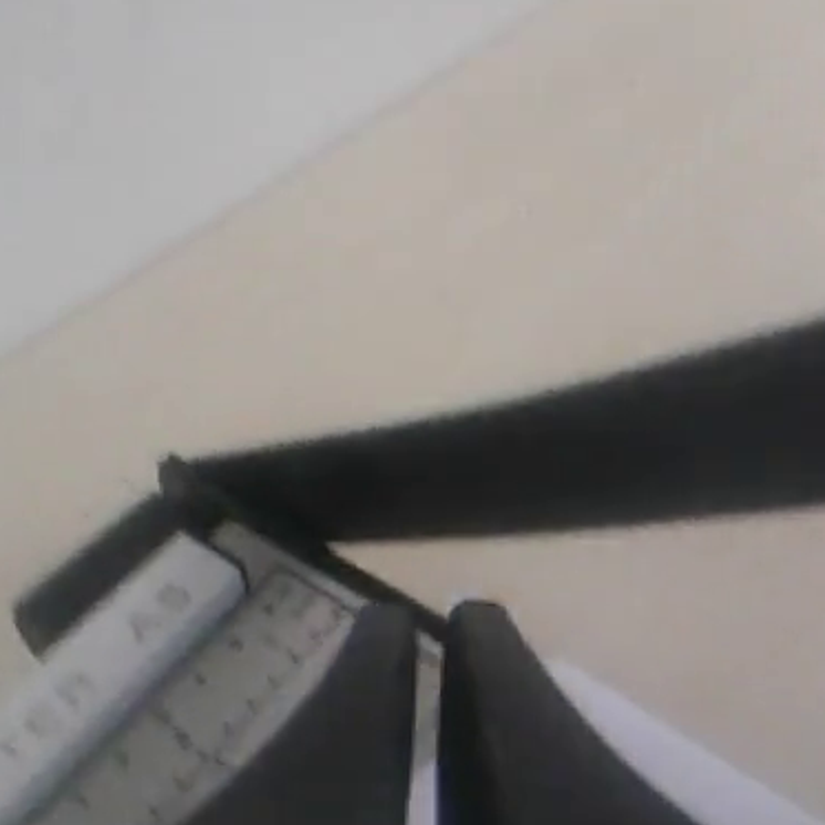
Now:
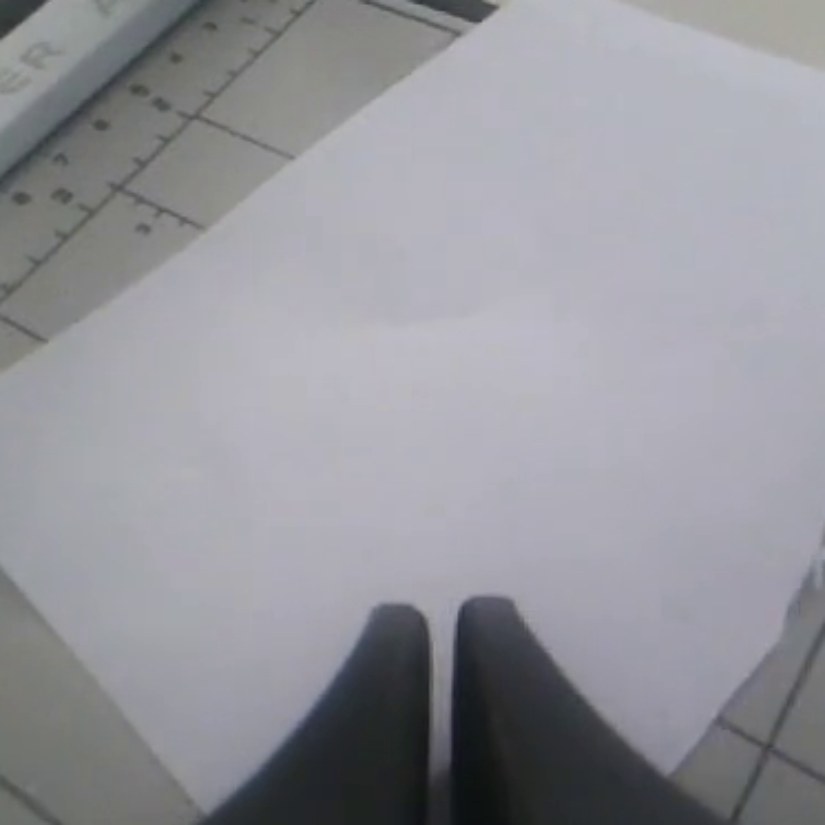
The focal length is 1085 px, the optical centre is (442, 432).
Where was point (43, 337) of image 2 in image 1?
out of view
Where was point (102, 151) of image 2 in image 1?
[122, 794]
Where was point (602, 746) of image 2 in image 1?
on the gripper
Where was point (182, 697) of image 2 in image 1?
out of view
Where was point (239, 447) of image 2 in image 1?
out of view
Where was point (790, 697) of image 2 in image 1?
out of view
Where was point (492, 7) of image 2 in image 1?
hidden
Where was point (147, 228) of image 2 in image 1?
out of view
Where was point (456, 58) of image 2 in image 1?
hidden
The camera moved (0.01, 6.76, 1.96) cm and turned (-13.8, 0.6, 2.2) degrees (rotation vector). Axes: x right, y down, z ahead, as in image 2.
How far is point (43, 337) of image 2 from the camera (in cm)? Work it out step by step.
Match in image 1: out of view, so can't triangulate
Depth ≈ 17.0 cm
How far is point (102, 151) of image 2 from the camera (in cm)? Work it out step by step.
Match in image 1: (122, 794)
Lens distortion: small
With the camera's turn undone = (122, 794) rotated by (13.8, -0.6, -2.2) degrees = (134, 532)
Parallax in y = 532 − 151 = 381 px
Pixels from centre = 532 − 432 = 100 px
Depth = (focal length × move down − pixels from centre × move ahead) / parallax = (1085 × 6.76 − 100 × 1.96) / 381 = (7334.6 − 196) / 381 = 7138.6 / 381 = 18.7 cm
